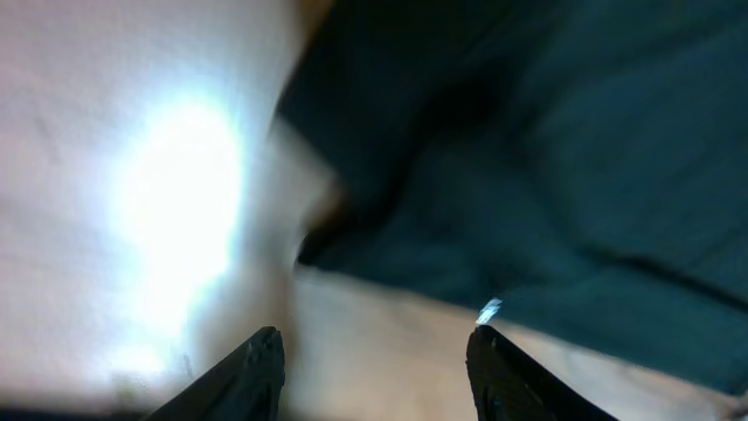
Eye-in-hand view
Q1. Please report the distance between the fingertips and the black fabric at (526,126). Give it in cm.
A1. 18.0 cm.

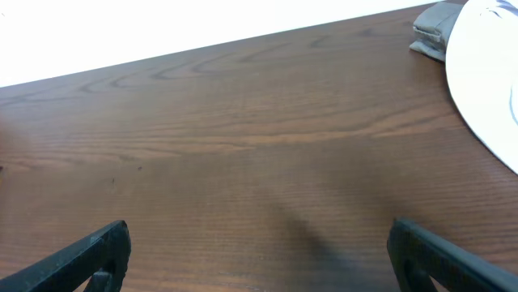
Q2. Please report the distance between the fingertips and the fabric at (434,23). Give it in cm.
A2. 40.1 cm.

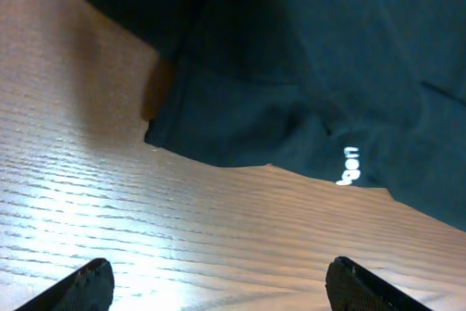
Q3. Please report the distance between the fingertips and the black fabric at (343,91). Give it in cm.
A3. 16.7 cm.

